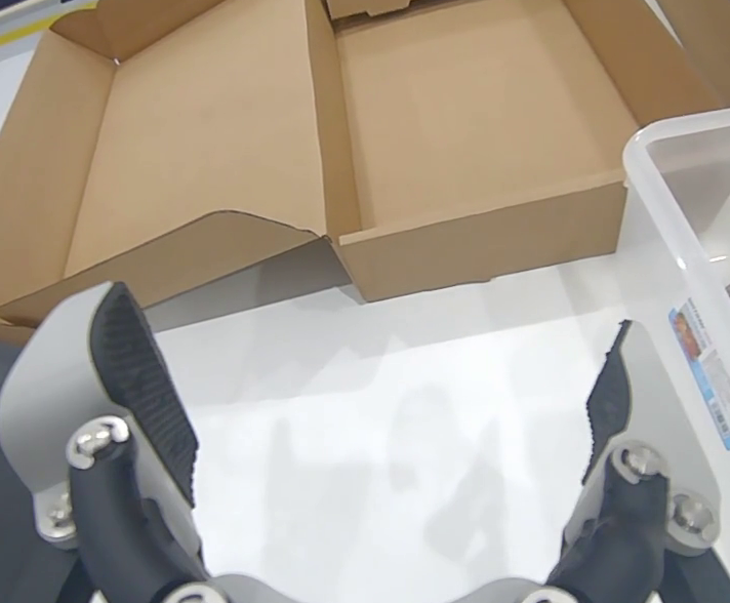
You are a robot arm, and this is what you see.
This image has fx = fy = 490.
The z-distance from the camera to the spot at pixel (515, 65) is 14.6 inches.
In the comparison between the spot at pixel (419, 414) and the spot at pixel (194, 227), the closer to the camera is the spot at pixel (194, 227).
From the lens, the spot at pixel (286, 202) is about 10.5 inches away.
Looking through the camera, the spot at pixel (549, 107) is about 13.5 inches away.
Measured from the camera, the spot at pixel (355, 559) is 9.1 inches away.
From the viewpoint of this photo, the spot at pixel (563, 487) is 9.0 inches away.
